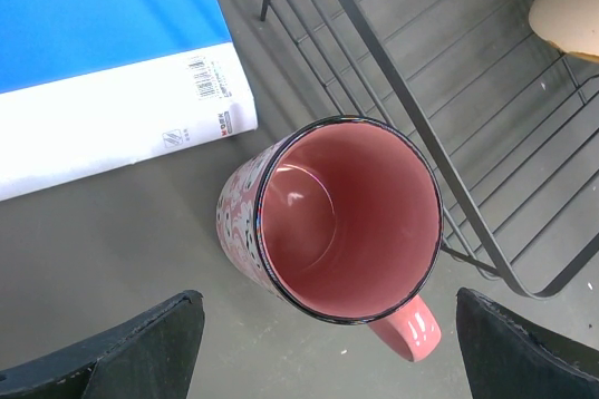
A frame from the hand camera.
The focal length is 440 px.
The distance from the fingertips to the dish rack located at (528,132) is 29cm.
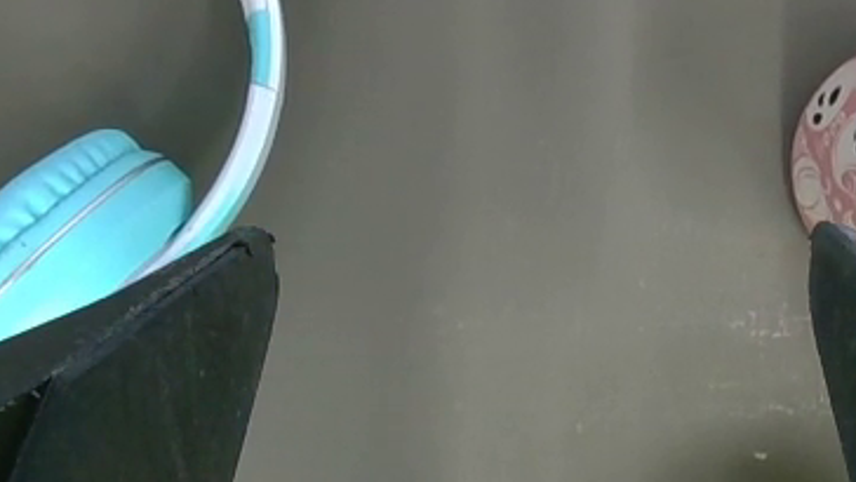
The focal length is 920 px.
The distance from the fingertips to the headphones is 14cm.
